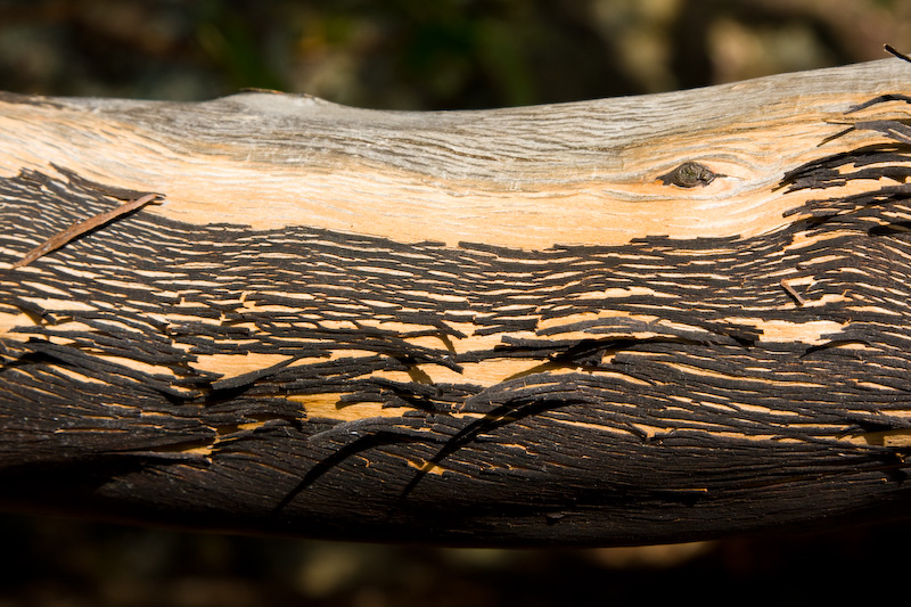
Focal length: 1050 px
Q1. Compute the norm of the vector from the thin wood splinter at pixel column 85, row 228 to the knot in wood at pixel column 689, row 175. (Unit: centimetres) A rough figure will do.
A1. about 16cm

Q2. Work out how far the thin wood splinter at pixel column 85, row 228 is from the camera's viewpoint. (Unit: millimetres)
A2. about 276mm

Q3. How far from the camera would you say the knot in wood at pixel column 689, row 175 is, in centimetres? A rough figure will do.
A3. about 28cm

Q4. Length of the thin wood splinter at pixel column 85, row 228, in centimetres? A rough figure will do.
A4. about 4cm

